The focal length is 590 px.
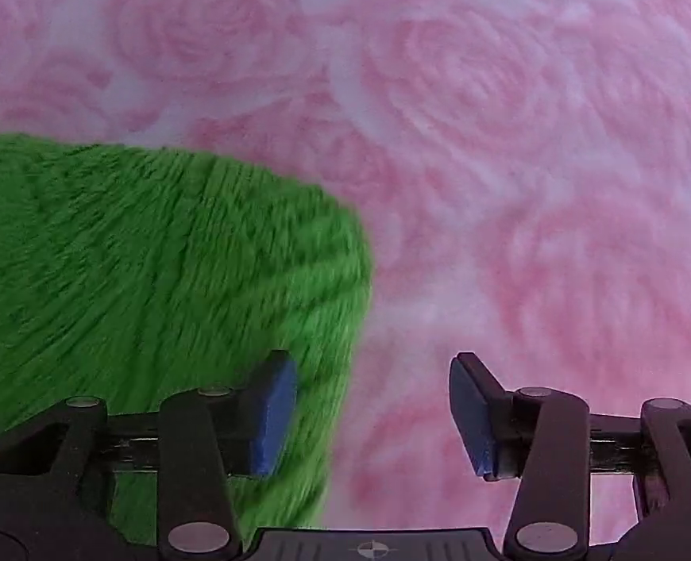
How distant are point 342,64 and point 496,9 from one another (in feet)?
0.337

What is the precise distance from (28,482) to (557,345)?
0.207 m

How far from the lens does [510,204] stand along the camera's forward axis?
0.254 m

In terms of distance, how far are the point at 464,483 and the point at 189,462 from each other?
0.495ft

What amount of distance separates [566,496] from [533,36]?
293 mm

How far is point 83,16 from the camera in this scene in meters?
0.278

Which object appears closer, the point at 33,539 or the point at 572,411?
the point at 33,539

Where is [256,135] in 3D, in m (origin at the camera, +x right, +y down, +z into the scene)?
(-0.040, -0.064, 0.256)

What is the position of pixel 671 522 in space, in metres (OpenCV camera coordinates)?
(0.037, 0.029, 0.057)

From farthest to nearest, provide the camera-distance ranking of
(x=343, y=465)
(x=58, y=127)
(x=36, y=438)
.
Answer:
(x=58, y=127)
(x=343, y=465)
(x=36, y=438)

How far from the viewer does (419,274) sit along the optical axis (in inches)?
9.32

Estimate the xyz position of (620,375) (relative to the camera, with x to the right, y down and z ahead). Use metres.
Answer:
(0.113, 0.042, 0.225)

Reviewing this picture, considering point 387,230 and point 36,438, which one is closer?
point 36,438

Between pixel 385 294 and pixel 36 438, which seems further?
pixel 385 294

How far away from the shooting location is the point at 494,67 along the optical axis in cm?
28.5

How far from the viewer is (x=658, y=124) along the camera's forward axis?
0.925ft

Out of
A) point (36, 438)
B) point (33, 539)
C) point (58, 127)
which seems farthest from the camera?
point (58, 127)

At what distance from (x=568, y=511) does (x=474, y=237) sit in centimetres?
19.1

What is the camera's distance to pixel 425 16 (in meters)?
0.294

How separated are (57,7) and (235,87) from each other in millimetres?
128

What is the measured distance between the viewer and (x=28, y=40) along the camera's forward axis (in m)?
0.270

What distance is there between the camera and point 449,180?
0.840ft

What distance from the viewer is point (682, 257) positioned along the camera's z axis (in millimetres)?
251
